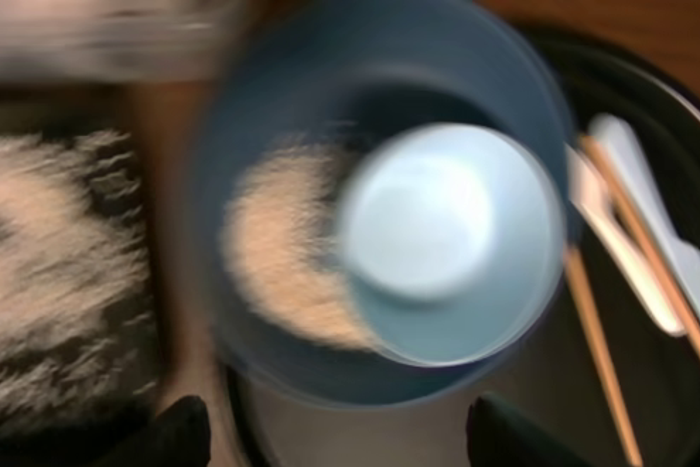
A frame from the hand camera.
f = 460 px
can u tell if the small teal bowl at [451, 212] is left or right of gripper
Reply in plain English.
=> Aligning the TCP with the small teal bowl at [451, 212] requires a shift to the right.
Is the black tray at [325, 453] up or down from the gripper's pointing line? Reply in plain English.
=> For pointing at the black tray at [325, 453], the required vertical shift in the gripper's own frame is down.
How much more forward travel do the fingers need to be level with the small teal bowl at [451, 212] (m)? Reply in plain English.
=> Along the tool axis, the small teal bowl at [451, 212] sits beyond the tool tip by 0.178 meters.
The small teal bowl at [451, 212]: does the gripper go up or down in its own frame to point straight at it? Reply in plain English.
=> To aim directly at the small teal bowl at [451, 212], the end effector must shift, in its own frame, down.
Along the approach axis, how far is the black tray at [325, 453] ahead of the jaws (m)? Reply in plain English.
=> The fingertips would draw level with the black tray at [325, 453] after a forward move of 0.133 meters.
